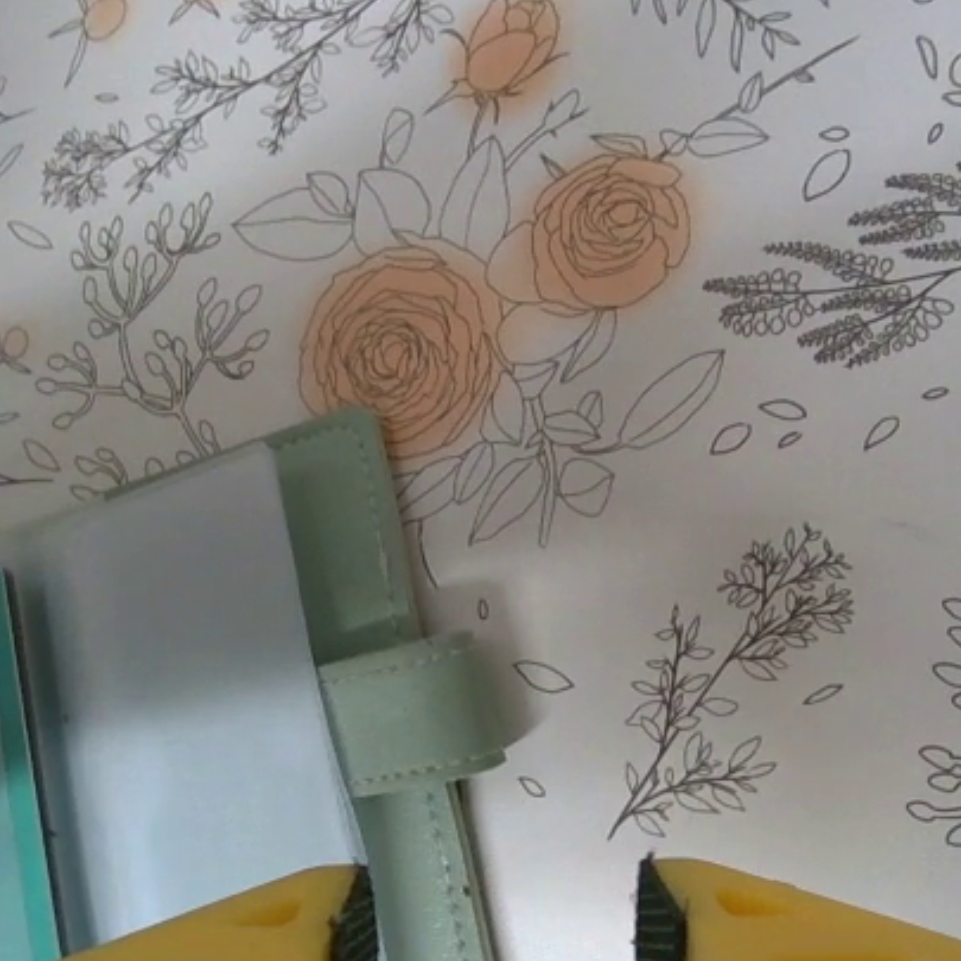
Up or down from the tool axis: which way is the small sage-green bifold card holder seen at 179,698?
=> down
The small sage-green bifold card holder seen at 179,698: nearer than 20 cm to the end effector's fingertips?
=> yes
